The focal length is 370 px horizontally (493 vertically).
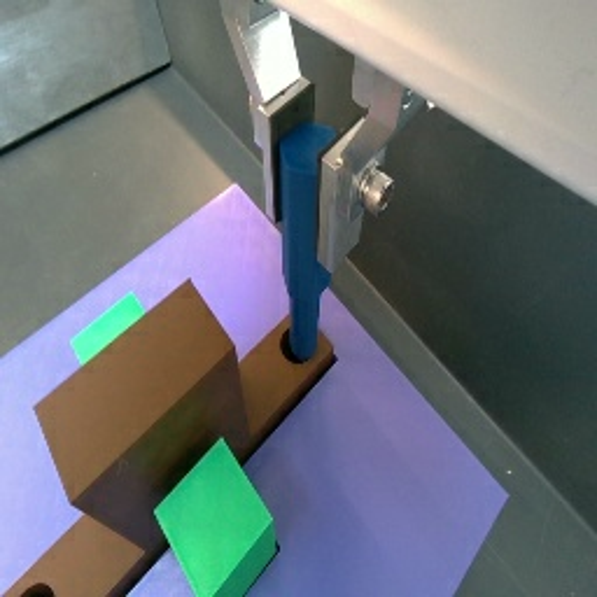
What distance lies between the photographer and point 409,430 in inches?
7.73

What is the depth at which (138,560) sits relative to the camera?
161 mm

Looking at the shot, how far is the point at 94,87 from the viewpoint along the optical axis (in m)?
0.405

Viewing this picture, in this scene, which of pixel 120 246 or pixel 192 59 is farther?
pixel 192 59

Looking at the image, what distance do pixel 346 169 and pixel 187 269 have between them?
6.08 inches

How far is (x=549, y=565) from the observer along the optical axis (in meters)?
0.218

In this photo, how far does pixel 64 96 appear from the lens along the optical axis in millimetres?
392

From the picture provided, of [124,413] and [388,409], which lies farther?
[388,409]

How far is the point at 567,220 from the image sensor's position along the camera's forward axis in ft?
0.637

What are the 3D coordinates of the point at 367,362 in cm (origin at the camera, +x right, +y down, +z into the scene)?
(4.4, 2.8, 21.4)

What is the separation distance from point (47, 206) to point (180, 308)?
0.948ft

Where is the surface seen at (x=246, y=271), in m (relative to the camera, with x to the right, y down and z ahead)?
(-0.030, -0.013, 0.242)

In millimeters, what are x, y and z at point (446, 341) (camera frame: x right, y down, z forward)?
(114, 24, 267)

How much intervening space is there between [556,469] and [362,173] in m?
0.219

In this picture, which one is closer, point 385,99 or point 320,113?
point 385,99

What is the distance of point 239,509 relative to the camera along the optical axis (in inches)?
5.02

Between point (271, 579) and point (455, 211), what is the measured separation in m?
0.197

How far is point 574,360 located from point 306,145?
18.8cm

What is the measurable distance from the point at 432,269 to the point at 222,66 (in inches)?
10.07

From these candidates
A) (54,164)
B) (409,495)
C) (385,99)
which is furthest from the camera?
(54,164)

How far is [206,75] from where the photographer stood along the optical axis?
0.395 metres

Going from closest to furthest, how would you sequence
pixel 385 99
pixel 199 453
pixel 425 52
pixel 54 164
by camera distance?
pixel 425 52, pixel 385 99, pixel 199 453, pixel 54 164

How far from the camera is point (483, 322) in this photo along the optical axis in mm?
243
